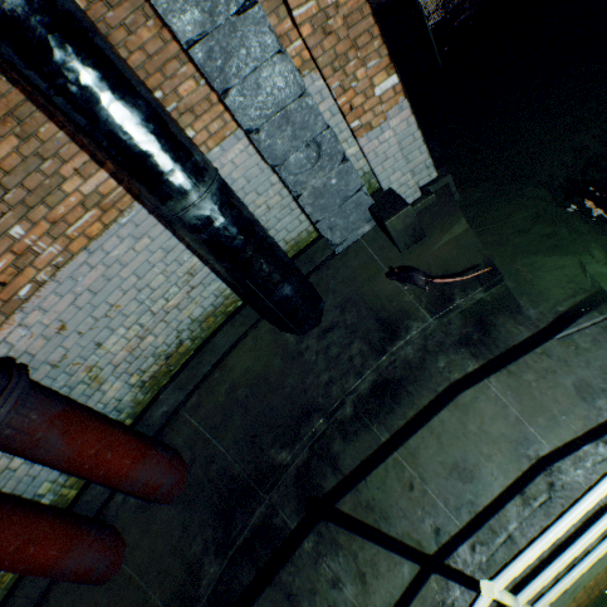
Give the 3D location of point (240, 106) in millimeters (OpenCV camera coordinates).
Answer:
(-528, -1690, 3396)

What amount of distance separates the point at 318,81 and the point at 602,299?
123 inches

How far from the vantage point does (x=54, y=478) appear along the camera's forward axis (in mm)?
3991

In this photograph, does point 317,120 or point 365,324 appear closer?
point 317,120

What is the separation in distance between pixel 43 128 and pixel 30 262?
1058 millimetres

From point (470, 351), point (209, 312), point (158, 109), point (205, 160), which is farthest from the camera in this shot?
point (209, 312)

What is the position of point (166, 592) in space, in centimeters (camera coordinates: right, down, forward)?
(-115, 246, 364)

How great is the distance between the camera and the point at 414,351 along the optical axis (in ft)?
12.5

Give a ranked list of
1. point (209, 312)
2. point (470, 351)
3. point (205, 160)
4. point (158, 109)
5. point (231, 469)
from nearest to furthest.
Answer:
point (158, 109)
point (205, 160)
point (470, 351)
point (231, 469)
point (209, 312)

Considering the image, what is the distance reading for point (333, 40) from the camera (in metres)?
3.35

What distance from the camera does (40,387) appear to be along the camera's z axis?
331 centimetres

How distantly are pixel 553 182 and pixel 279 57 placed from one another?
328 cm

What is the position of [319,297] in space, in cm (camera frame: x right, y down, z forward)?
(19, -8, 439)

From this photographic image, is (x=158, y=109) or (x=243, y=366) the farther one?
(x=243, y=366)

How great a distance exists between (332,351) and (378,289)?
827mm

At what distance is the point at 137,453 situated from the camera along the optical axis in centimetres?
376

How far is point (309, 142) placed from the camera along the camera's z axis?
3747 millimetres

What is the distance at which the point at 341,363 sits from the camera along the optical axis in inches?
159

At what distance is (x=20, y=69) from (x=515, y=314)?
13.2 feet

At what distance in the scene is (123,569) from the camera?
390cm

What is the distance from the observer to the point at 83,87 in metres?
2.59

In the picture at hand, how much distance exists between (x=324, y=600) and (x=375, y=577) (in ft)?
1.38

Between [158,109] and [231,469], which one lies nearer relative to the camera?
[158,109]
